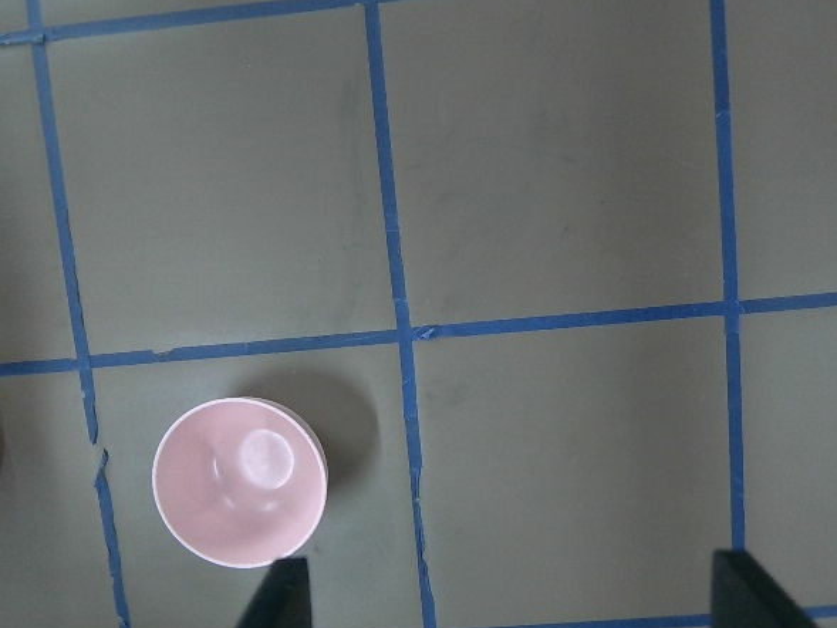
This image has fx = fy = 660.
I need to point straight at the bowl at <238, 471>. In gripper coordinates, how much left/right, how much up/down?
left by 18.2 cm, down by 8.3 cm

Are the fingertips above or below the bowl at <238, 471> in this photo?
below

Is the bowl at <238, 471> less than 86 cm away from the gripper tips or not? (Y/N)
Y

